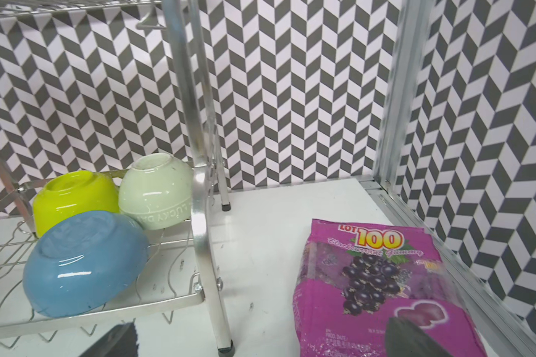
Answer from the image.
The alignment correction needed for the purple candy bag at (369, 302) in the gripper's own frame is 111 millimetres to the right and 91 millimetres down.
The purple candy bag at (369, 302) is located 167 millimetres from the end effector's fingertips.
